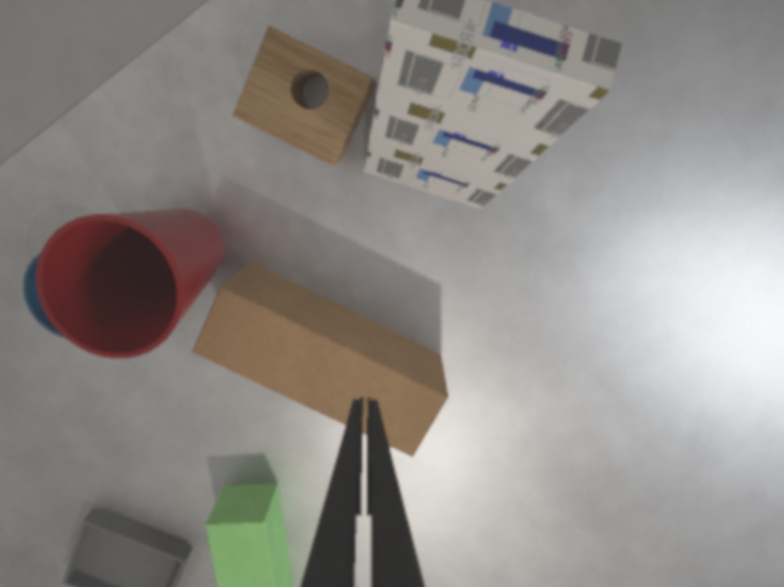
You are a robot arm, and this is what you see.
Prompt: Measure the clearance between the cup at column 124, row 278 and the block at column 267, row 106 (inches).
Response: 3 in.

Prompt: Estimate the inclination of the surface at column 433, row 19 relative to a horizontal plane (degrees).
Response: 23°.

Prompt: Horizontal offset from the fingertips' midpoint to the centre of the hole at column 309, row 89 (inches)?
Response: 5 in.

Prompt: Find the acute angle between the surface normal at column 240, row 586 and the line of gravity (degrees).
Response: 0°.

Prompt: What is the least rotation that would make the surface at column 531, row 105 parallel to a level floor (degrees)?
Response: 67°.

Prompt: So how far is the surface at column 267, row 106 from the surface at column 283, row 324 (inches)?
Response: 5 in.

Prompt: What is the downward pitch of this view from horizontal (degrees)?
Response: 74°.

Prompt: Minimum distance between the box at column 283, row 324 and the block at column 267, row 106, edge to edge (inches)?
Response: 3 in.

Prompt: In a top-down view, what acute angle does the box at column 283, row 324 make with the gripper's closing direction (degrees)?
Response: 26°.

